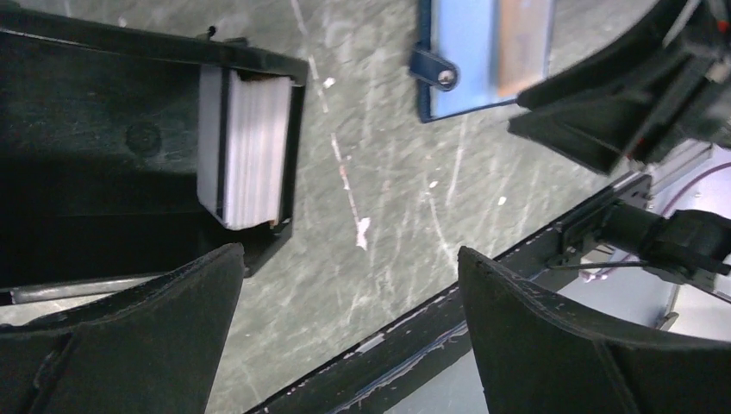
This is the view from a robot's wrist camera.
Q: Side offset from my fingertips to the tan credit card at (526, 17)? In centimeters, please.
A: 15.0 centimeters to the right
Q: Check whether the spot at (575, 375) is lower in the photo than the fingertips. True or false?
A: true
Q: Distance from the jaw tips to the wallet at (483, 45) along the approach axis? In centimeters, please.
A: 22.5 centimeters
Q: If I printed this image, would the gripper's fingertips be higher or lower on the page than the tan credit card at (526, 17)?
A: lower
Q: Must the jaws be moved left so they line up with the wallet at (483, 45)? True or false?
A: false
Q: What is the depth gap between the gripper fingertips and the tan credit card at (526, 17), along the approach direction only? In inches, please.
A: 10.4 inches
